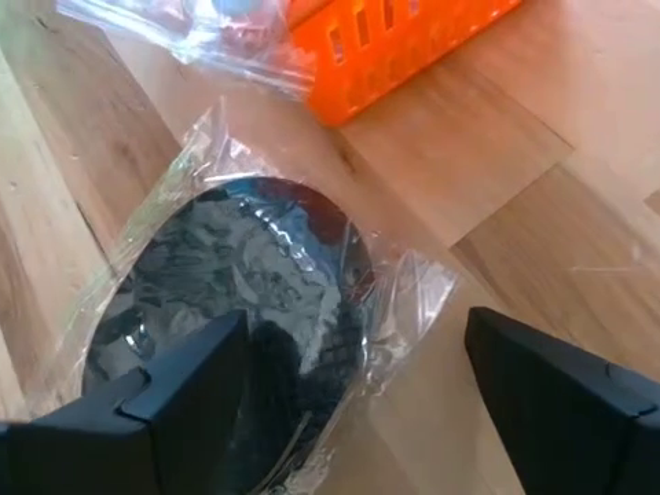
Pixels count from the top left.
Distance from camera to the spot at [256, 451]: does it exceed 6 centimetres? (yes/no)
Answer: yes
How far away does the spot at [536, 308] sit from the point where this was shot? No need to be exact. Write numbers in words.
Answer: eleven centimetres
The spot at [435, 112] or the spot at [524, 314]: which one is nearer the camera?
Answer: the spot at [524, 314]
distance camera the spot at [323, 388]
No need to be exact. Write numbers in words.
Answer: ten centimetres
Estimate the camera's range to the spot at [476, 208]. No need to be exact. Write numbers in words.
Answer: twelve centimetres
What's the camera depth reading for the spot at [472, 330]? No need to be exact. Write numbers in words.
Answer: ten centimetres
